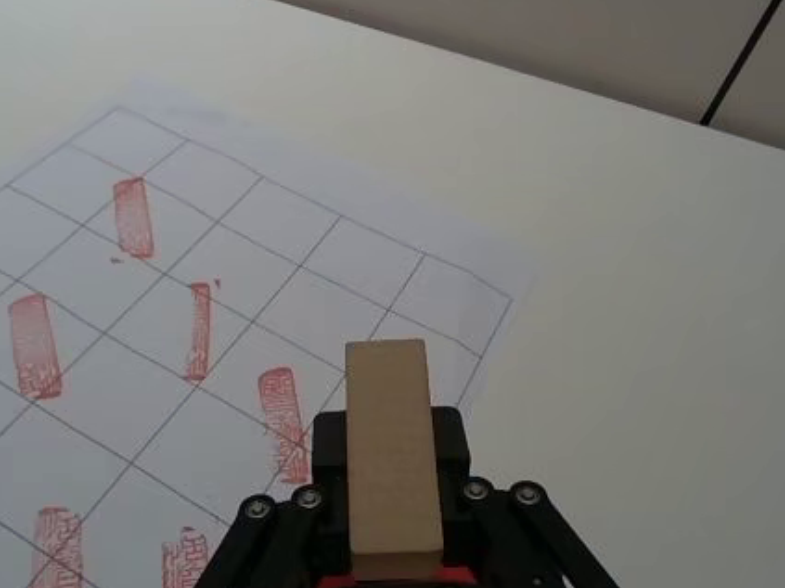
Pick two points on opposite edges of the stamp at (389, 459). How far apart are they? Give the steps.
Physical size ≈ 1.8 cm
Edges: (348, 461), (435, 458)
Apparent size = √((435 − 348)² + (461 − 458)²) = 87 px
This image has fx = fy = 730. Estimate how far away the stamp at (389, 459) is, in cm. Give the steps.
Depth = focal length × physical size / apparent size = 730 × 1.8 / 87 = 15.1 cm
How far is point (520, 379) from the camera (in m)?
0.280
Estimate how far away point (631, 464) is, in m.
0.264
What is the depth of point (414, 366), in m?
0.161
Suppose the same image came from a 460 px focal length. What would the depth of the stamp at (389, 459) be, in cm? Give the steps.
Depth = focal length × physical size / apparent size = 460 × 1.8 / 87 = 9.5 cm
